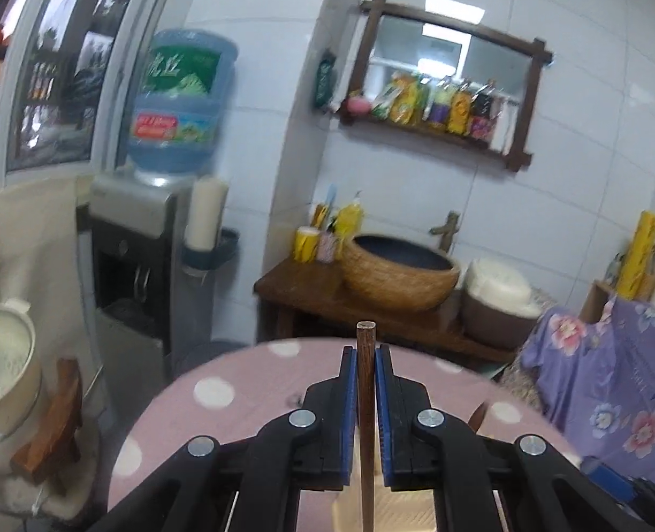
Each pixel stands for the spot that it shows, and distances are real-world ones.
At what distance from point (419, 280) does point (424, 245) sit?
323 millimetres

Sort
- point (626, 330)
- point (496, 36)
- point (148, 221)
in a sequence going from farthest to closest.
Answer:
1. point (496, 36)
2. point (626, 330)
3. point (148, 221)

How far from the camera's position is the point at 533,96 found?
94.0cm

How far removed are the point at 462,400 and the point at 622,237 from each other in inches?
45.92

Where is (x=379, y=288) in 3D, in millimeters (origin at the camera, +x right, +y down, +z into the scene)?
(142, 61, 895)

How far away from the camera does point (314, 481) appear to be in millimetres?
62

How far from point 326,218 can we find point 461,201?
0.523 meters

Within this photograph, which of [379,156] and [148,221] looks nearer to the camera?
[148,221]

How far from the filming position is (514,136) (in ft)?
3.304

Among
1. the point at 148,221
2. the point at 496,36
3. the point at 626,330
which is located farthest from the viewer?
the point at 496,36

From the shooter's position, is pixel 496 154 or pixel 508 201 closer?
pixel 496 154

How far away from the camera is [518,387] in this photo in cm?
80.5

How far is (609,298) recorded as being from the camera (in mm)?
929

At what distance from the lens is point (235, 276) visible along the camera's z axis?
1.019m

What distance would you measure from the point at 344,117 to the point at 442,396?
1.011 meters

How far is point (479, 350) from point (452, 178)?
661mm

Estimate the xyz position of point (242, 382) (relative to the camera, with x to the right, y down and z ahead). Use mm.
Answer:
(-152, 201, 535)

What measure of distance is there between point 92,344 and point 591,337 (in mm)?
1599

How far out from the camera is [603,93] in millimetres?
854

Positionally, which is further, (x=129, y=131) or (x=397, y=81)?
(x=397, y=81)

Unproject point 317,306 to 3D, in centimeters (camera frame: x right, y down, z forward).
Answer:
(-2.8, 11.1, 90.2)

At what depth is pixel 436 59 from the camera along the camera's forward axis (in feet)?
3.384

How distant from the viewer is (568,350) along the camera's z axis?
2.407 feet
